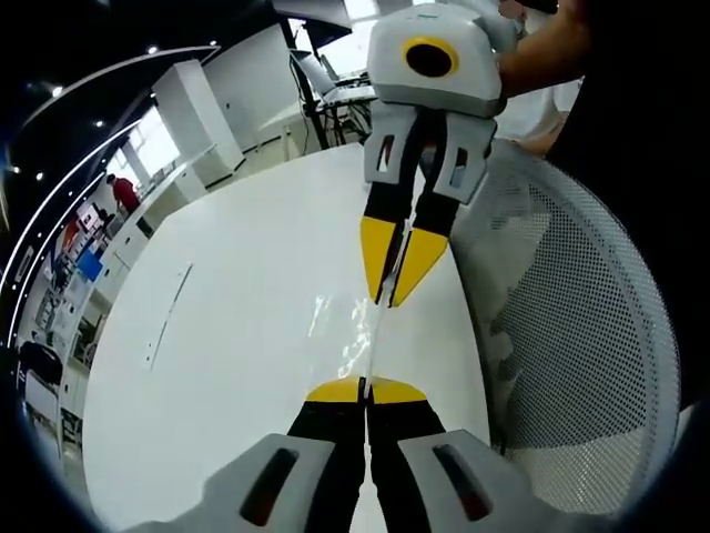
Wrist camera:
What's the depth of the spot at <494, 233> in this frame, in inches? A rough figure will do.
10 inches, roughly.
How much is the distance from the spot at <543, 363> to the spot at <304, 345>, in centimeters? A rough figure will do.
approx 27 centimeters
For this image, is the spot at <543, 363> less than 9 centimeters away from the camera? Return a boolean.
false
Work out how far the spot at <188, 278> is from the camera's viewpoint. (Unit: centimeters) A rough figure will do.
Roughly 45 centimeters.
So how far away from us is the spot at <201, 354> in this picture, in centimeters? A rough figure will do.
Roughly 30 centimeters.
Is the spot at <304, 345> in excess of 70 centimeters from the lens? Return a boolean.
false
